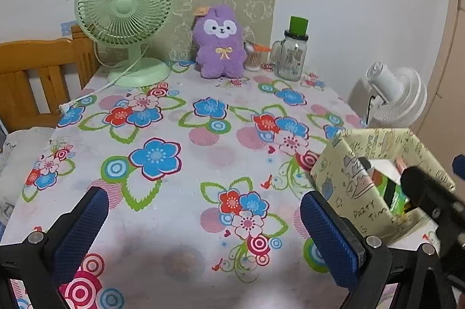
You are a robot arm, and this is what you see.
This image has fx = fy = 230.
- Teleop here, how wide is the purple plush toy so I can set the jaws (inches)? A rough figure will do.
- ~5 inches
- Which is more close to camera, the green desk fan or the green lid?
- the green desk fan
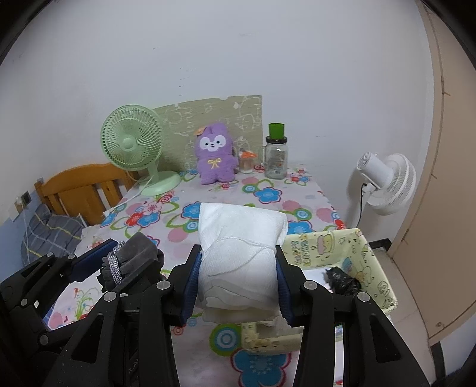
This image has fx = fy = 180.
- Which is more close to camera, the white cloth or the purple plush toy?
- the white cloth
